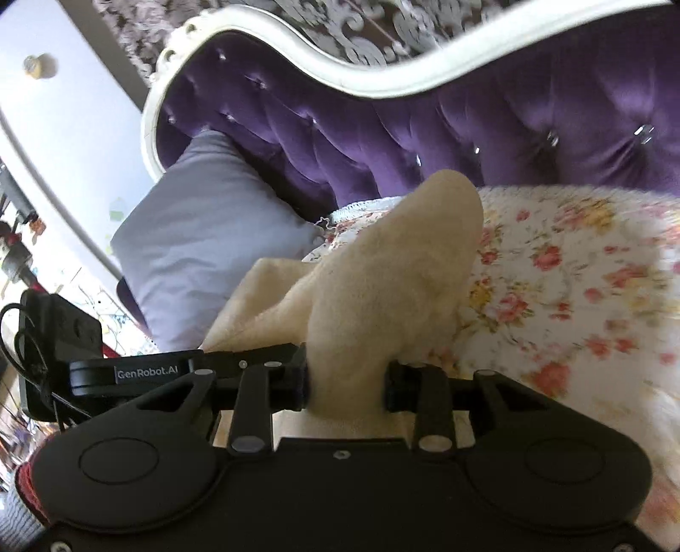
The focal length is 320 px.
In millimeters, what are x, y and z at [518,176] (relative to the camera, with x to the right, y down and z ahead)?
(190, -115, 296)

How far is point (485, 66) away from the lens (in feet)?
0.839

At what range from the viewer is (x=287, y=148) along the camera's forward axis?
1.744ft

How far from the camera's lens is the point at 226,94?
1.643 ft

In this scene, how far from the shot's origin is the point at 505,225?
0.260 metres

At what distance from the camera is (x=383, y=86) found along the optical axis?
1.265 feet

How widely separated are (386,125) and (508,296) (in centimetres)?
31.0

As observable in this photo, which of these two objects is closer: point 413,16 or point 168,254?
point 413,16

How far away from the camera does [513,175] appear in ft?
0.991

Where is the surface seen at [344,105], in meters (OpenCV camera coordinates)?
(0.001, -0.273, 0.440)

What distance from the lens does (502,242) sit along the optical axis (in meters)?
0.248

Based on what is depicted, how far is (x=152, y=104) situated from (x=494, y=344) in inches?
31.47

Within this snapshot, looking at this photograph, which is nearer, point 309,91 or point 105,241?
point 309,91

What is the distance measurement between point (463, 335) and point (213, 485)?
19.5 centimetres

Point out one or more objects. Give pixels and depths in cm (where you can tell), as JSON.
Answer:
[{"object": "headboard", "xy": [425, 123], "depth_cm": 35.9}, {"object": "cream garment", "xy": [395, 272]}]

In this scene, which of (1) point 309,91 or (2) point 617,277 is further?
(1) point 309,91

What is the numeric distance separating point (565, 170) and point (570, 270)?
134 millimetres

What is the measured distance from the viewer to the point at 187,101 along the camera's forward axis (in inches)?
20.94
